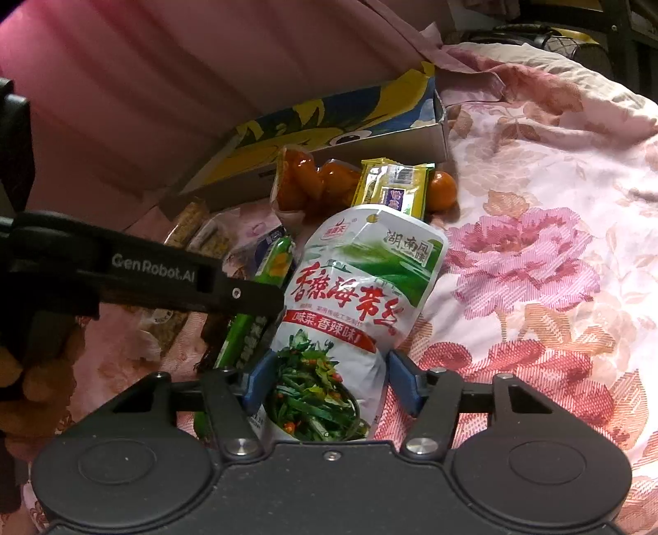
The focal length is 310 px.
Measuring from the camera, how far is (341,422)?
116mm

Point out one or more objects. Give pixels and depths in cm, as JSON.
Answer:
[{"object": "pink curtain", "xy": [173, 70], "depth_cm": 40.2}, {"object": "pink floral bedspread", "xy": [535, 264], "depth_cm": 16.2}, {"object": "pouch", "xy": [354, 305], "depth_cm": 13.6}]

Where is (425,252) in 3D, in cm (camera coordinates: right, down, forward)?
(4.7, -1.5, 15.0)

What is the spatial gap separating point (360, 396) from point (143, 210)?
0.49 metres

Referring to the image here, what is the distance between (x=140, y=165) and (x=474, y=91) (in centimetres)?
55.5

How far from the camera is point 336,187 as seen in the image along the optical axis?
0.771 feet

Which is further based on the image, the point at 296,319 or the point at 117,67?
the point at 117,67

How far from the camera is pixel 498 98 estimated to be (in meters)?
0.29

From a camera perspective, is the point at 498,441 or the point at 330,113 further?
the point at 330,113

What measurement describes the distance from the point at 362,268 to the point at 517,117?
0.886 feet

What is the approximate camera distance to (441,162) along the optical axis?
0.24m

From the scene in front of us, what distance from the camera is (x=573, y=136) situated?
20.7cm

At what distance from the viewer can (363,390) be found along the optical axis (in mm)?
123

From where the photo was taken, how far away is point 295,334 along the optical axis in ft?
0.45

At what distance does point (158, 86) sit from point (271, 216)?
0.40 meters

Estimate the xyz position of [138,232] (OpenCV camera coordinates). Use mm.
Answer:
(-294, -78, 394)

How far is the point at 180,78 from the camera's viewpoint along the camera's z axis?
415 millimetres

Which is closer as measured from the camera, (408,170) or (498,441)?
(498,441)
